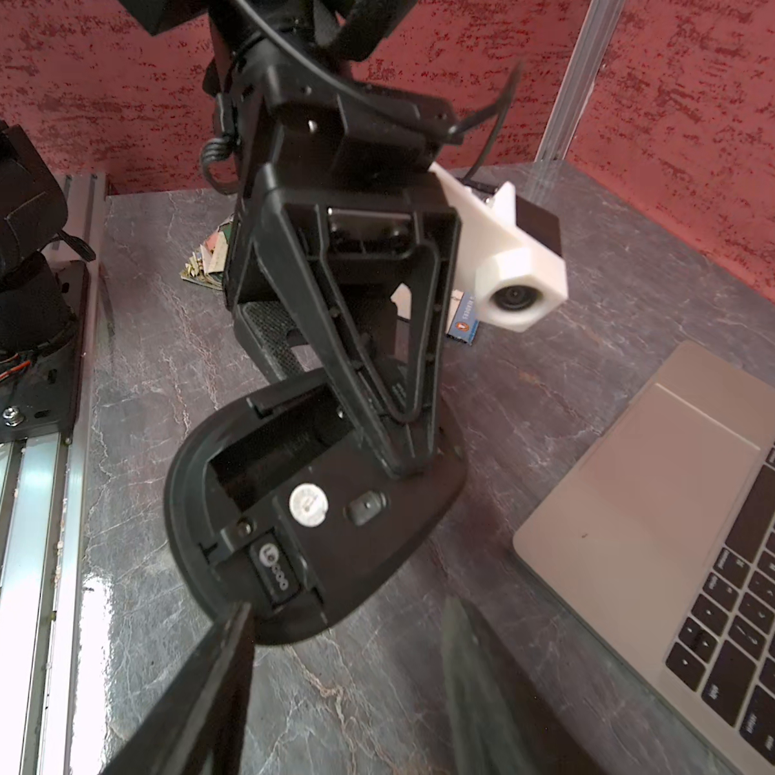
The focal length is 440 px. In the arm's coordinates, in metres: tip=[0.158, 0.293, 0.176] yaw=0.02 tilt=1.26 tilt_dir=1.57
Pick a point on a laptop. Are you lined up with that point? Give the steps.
Laptop: at (757, 555)
Going straight down, the gripper lands at: (321, 753)
Gap right in the picture ~ 0.277 m
Gap up in the picture ~ 0.097 m
Picture right, in the arm's axes = (cos(yaw), sin(yaw)) = (cos(0.02), sin(0.02)) = (1.000, 0.020)
Picture up, in the arm's axes = (-sin(yaw), cos(yaw)) = (-0.020, 1.000)
Move = gap right * picture right + gap up * picture up = 0.277 * (1.000, 0.020) + 0.097 * (-0.020, 1.000) = (0.275, 0.103) m
Target = tip + move = (0.158, 0.293) + (0.275, 0.103) = (0.433, 0.396) m
Distance to move = sqrt(0.275**2 + 0.103**2) = 0.294 m
Lined up (within 0.02 m)? 0.294 >= 0.02, so no
